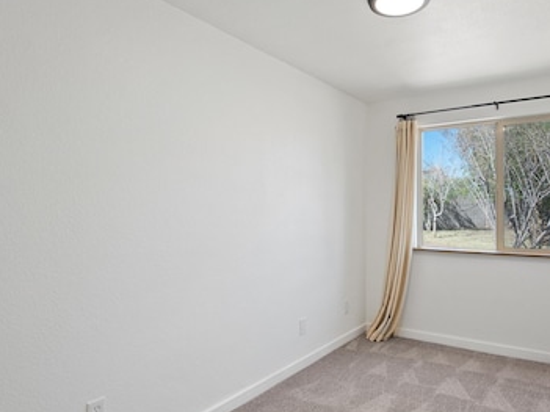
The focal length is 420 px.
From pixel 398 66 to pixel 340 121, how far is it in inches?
32.5

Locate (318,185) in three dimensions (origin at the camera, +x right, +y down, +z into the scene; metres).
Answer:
(0.39, -0.17, 3.54)

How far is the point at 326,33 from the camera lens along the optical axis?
2613 mm

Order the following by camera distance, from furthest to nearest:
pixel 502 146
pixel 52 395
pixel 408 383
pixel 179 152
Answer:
pixel 502 146 > pixel 408 383 > pixel 179 152 > pixel 52 395

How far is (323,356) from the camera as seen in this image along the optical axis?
3.52m

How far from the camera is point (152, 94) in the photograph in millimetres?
2267

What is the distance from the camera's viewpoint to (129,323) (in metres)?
2.14

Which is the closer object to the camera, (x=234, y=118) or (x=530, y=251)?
(x=234, y=118)

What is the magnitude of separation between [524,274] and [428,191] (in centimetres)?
115

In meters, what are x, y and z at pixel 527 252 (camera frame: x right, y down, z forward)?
(2.17, 0.40, 3.36)

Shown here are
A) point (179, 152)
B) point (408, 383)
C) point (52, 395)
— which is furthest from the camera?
point (408, 383)

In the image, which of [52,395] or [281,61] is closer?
[52,395]

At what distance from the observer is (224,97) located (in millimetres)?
2678

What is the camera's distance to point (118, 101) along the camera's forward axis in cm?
212

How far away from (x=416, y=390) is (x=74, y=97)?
8.81ft

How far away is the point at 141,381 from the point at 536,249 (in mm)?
3177

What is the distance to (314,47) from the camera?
2.85 meters

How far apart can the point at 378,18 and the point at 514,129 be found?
76.1 inches

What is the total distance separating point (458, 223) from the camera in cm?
382

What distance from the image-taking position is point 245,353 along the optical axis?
278 cm

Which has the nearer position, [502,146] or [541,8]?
[541,8]

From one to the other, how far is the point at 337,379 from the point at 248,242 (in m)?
1.24

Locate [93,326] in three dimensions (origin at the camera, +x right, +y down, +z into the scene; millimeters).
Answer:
(-810, 550, 2003)
